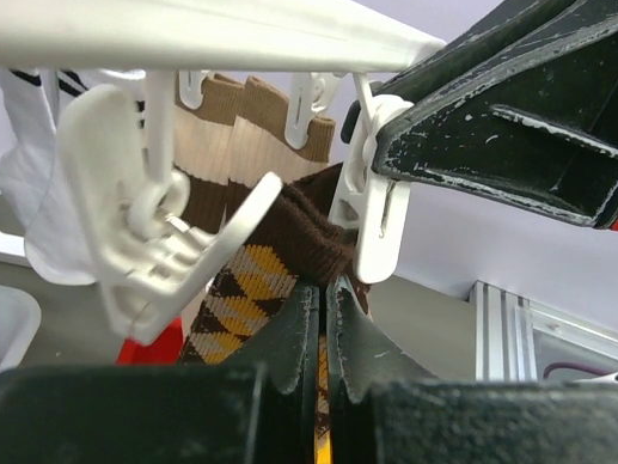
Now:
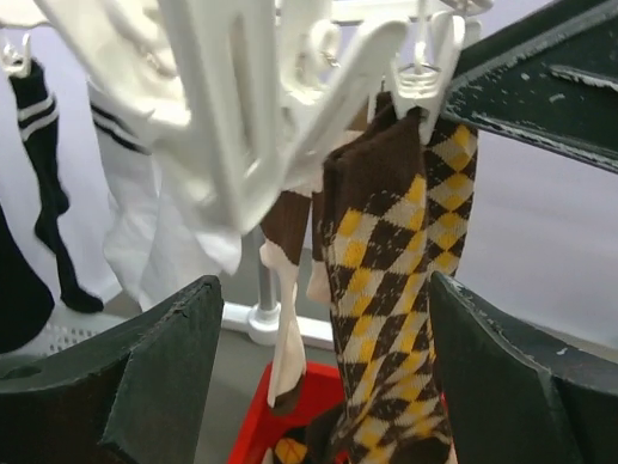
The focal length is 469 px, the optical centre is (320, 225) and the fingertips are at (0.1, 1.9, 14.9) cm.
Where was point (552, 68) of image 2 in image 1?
[494, 107]
